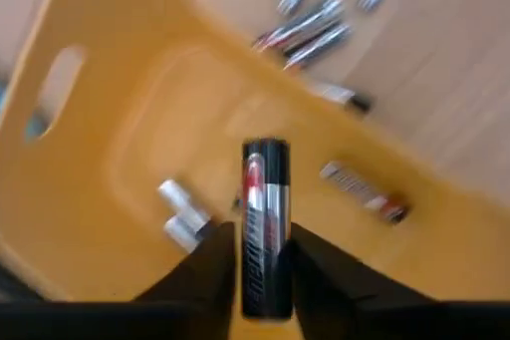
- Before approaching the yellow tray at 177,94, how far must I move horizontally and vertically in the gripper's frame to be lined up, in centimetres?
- The gripper should go 4.3 centimetres to the left and 3.9 centimetres up.
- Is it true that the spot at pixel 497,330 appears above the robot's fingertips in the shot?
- No.
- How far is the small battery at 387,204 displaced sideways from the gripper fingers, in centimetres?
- Something like 8.0 centimetres to the right.
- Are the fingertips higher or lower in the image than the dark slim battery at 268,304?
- The fingertips are higher in the image.
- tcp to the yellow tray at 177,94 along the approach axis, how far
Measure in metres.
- It's 0.108 metres.
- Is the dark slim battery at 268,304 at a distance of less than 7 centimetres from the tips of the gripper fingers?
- Yes.
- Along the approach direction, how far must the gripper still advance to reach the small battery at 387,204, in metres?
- The small battery at 387,204: 0.072 metres.
